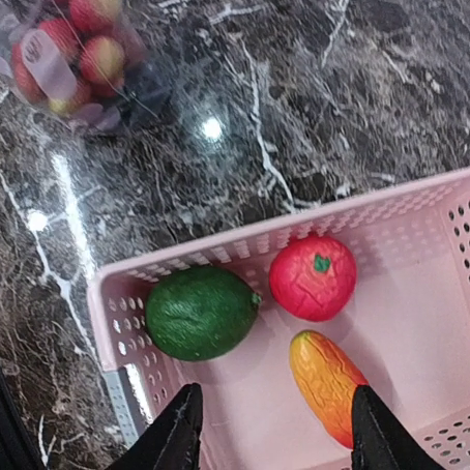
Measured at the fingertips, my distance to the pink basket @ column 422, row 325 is 0.23 m.
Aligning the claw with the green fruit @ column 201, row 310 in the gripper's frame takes 0.05 m left and 0.05 m down.
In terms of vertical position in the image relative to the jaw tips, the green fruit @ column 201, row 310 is further up.
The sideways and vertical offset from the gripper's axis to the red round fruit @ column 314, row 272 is 0.02 m right and 0.04 m down.
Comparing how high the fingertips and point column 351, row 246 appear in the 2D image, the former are lower.
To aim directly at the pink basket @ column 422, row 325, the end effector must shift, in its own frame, down.
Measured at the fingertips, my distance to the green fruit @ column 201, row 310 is 0.13 m.
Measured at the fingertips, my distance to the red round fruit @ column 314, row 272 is 0.14 m.
